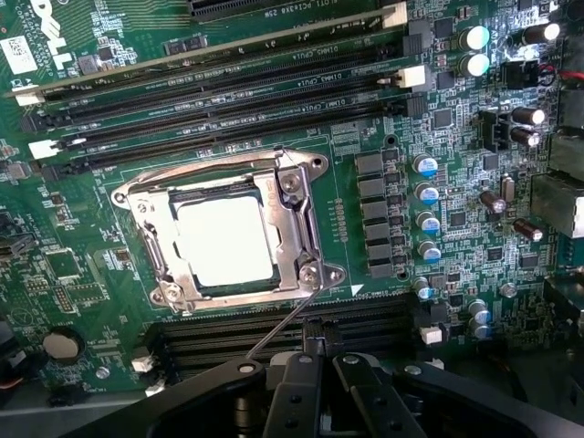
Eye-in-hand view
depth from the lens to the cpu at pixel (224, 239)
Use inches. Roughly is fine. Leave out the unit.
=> 7
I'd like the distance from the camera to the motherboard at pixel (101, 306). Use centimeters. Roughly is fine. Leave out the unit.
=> 20
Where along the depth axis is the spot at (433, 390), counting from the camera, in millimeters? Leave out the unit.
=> 91
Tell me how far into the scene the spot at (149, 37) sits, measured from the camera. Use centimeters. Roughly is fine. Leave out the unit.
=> 14
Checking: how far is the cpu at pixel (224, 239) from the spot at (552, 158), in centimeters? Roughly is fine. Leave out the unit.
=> 14
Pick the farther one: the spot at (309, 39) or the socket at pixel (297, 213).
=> socket at pixel (297, 213)
